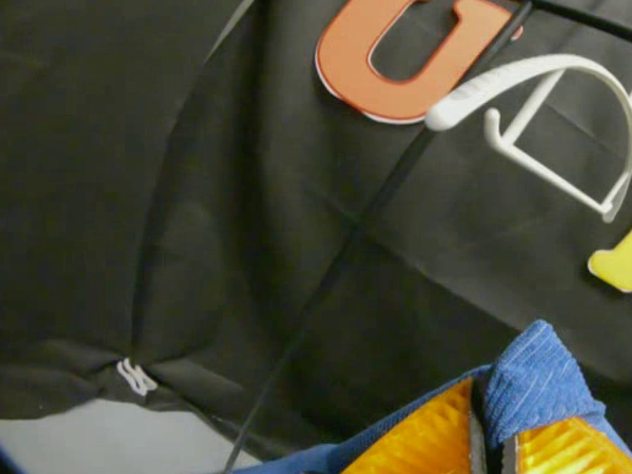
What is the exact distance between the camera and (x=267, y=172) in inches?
28.34

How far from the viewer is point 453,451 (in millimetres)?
89

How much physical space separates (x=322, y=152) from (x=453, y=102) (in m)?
0.531

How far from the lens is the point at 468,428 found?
9.9 centimetres

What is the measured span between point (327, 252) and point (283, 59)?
39.6 cm

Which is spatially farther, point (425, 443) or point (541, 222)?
point (541, 222)

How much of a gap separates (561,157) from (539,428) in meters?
0.536

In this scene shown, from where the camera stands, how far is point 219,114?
73.4 cm

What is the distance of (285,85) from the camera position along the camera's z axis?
0.655 m

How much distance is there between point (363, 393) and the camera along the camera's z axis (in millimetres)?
760

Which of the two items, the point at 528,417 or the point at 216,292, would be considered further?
the point at 216,292

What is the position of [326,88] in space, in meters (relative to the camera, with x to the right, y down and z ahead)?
(0.000, -0.276, 0.623)

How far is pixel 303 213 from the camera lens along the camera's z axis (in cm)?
70.7

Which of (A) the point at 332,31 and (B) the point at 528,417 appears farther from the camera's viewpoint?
(A) the point at 332,31

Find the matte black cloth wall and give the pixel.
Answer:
(119, 165)

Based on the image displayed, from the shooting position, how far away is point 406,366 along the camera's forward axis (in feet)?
2.256

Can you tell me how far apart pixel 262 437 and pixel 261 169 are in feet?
2.700

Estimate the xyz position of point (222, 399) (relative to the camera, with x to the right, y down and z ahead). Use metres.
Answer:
(-0.317, 0.503, 1.020)
